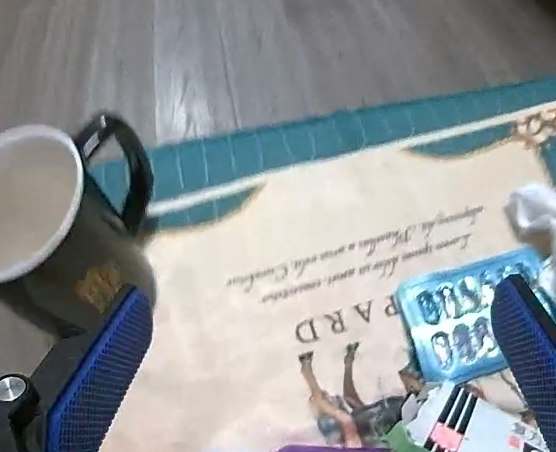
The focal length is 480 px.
<question>Check the photo: how much farther is the patterned mat seen at (338,206) than the blue blister pack seen at (459,315)? Answer in mm. Use a full sentence.</question>
<answer>The offset in depth of the patterned mat seen at (338,206) relative to the blue blister pack seen at (459,315) is 48 millimeters.</answer>
<question>In terms of distance to the camera, which is greater: the black mug seen at (35,220) or pixel (89,402)? Use a full sentence.</question>
<answer>Between the black mug seen at (35,220) and pixel (89,402), the more distant from the lens is the black mug seen at (35,220).</answer>
<question>How much distance separates the camera from pixel (451,446)? Answer in mm. Use a full sentence.</question>
<answer>Seen from the camera, pixel (451,446) lies at a depth of 182 millimeters.</answer>
<question>what is distance of pixel (310,279) to the camera
Answer in mm. Use a full sentence.</question>
<answer>Pixel (310,279) sits 286 millimeters from the camera.</answer>
